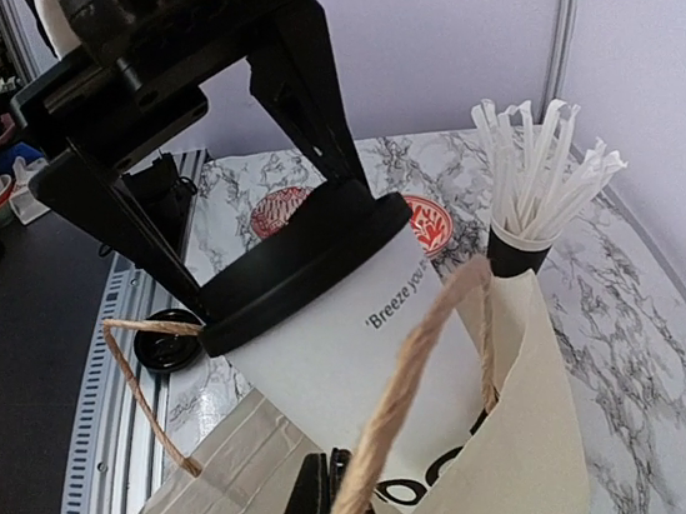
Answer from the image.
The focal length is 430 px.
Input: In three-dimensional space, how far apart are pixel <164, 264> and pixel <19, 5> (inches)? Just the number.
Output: 32.5
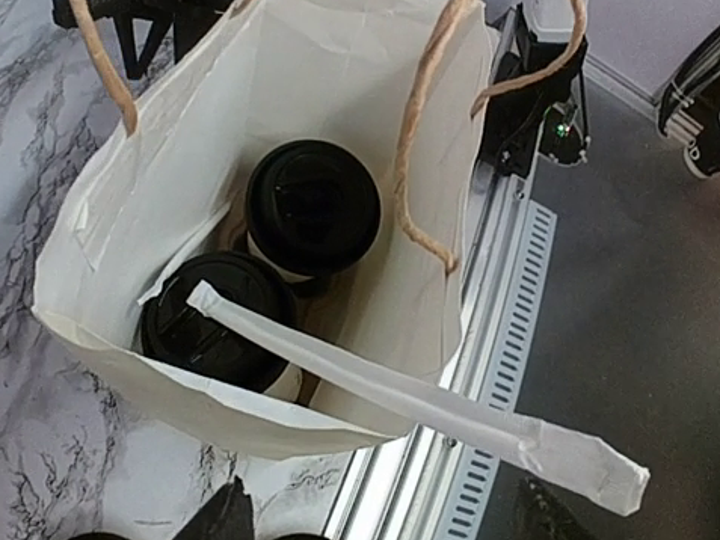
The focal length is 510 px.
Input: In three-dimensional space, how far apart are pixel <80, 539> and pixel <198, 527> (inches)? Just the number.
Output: 11.8
